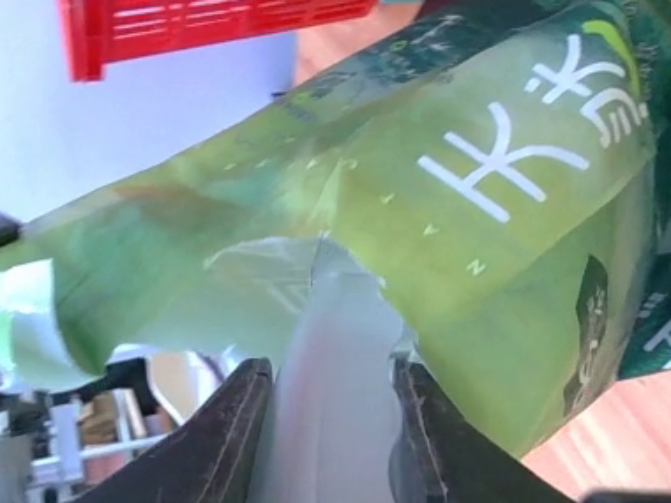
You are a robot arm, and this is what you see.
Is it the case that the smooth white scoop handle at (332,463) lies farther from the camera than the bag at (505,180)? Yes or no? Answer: no
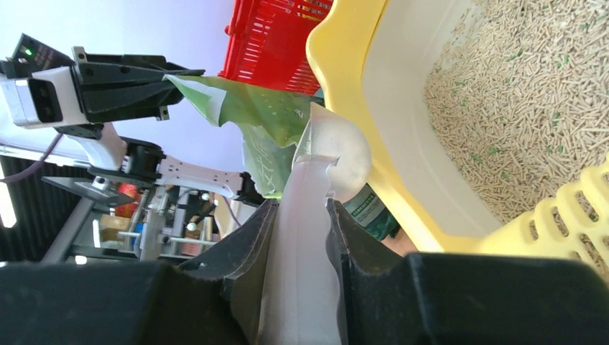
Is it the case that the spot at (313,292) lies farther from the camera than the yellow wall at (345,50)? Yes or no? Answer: no
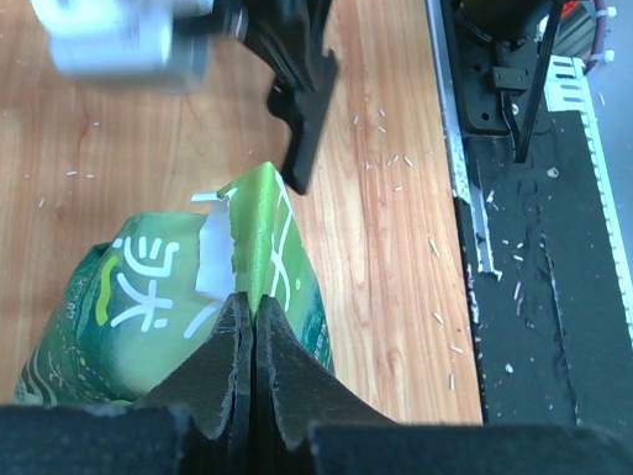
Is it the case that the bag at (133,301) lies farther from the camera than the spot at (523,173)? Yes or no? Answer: no
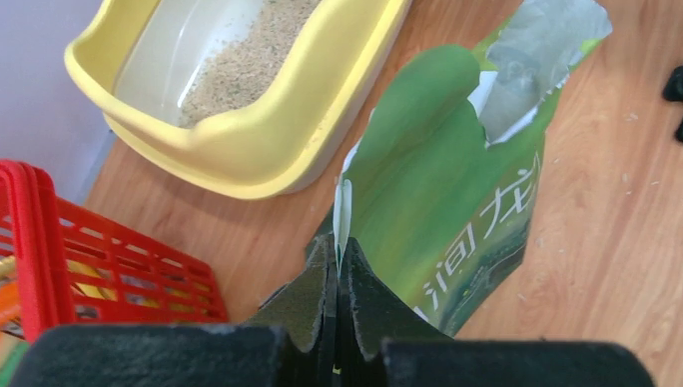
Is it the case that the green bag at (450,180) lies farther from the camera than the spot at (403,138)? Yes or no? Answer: yes
